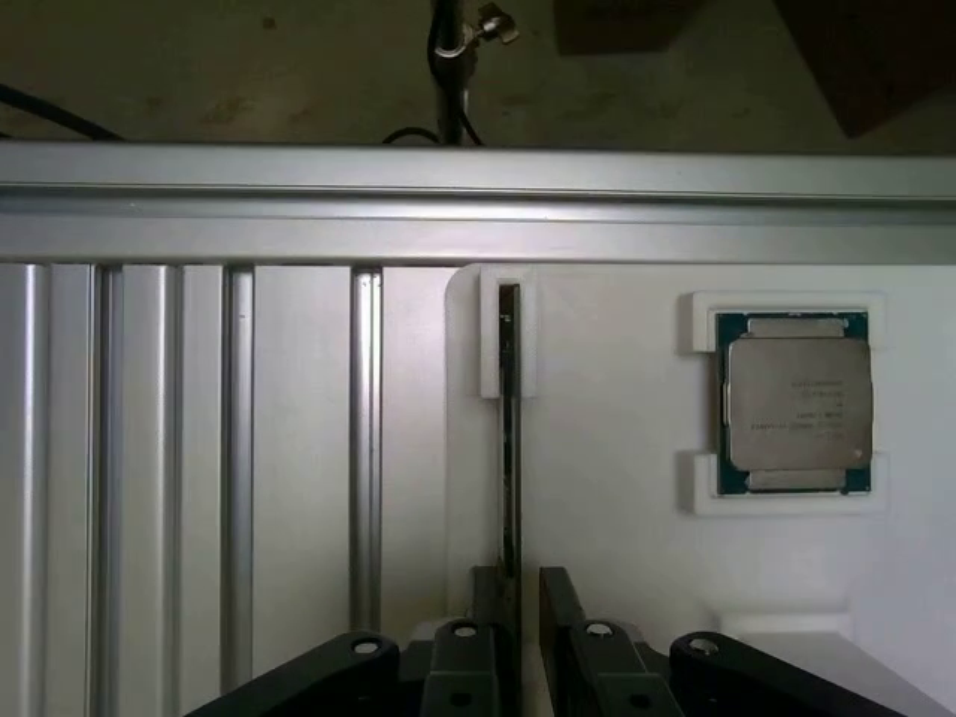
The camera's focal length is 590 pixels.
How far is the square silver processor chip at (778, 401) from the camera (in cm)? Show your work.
Physical size ≈ 4.2 cm
Edges: (726, 401), (871, 401)
Size in pixels = 871 - 726 = 145 px
Distance = focal length × physical size / size in pixels = 590 × 4.2 / 145 = 17.1 cm
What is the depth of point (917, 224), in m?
0.189
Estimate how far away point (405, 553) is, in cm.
17.9
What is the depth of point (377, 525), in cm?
18.1
